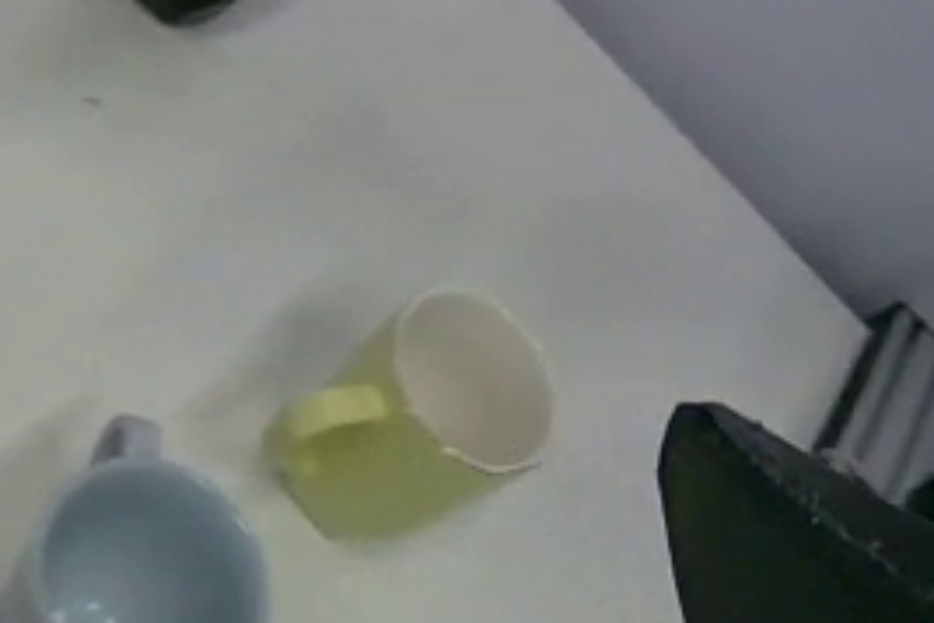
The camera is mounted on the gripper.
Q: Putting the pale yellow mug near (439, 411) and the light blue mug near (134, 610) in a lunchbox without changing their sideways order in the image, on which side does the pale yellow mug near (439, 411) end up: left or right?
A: right
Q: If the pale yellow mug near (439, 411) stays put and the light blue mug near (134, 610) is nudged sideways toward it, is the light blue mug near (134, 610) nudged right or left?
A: right
